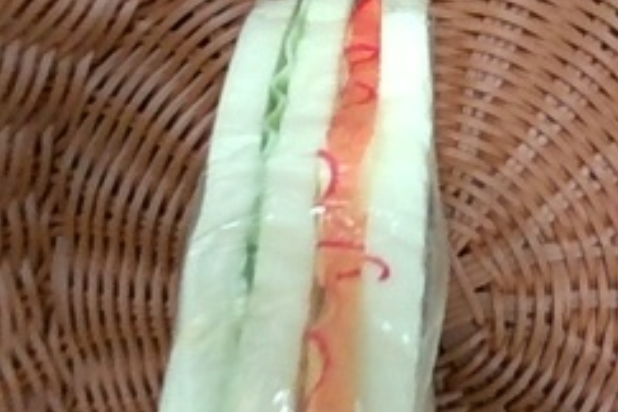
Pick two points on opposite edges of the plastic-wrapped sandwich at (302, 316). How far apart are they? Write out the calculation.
Physical size ≈ 5.3 cm
Edges: (180, 295), (438, 341)
Size in the image = √((438 - 180)² + (341 - 295)²) = 262 px
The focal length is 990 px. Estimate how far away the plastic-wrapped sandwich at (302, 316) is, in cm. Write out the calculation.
Distance from the camera = focal length × physical size / size in the image = 990 × 5.3 / 262 = 20.0 cm
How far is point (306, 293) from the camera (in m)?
0.195
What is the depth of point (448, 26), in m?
0.269
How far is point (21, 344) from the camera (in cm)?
28.4
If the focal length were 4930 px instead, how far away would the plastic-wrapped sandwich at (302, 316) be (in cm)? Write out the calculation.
Distance from the camera = focal length × physical size / size in the image = 4930 × 5.3 / 262 = 99.7 cm
